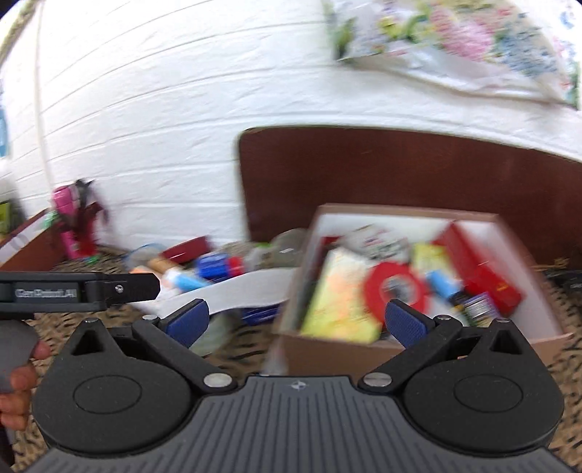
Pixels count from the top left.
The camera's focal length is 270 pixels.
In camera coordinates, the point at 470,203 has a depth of 38 cm.
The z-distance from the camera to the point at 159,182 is 49 cm.
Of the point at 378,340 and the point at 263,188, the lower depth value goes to the point at 378,340.
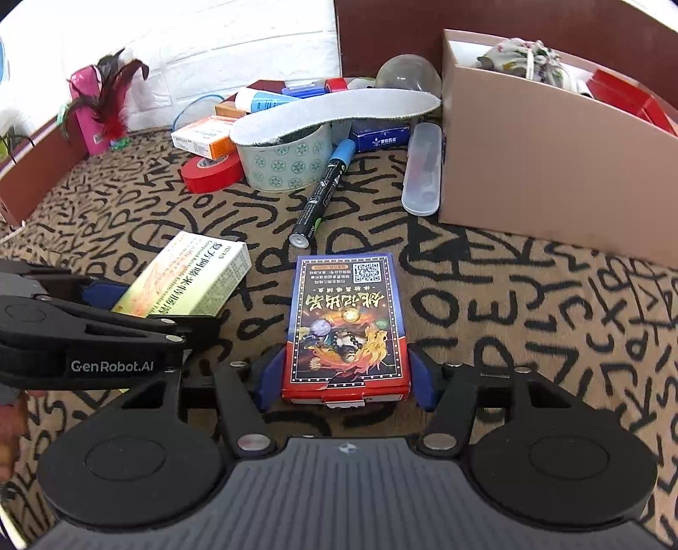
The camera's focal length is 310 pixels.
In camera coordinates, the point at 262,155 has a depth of 25 cm.
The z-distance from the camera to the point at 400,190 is 25 cm.
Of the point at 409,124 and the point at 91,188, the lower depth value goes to the point at 409,124.
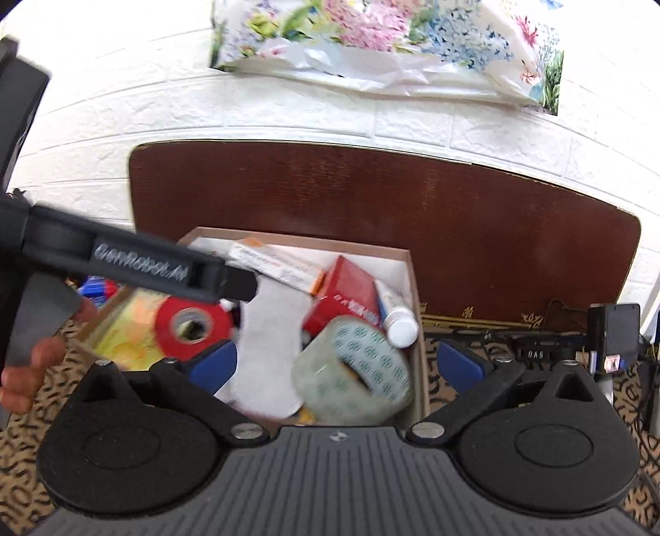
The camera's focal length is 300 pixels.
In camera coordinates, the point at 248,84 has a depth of 35 cm.
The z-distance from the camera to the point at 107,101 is 36 cm.
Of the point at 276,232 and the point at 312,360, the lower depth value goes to the point at 312,360.
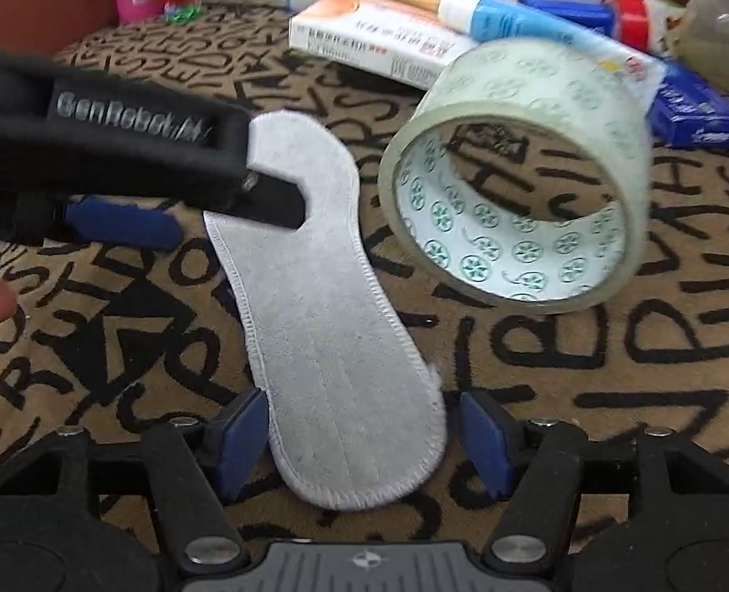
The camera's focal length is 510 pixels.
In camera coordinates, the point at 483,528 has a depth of 14 cm.
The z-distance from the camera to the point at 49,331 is 20 cm.
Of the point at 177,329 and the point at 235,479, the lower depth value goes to the point at 235,479.
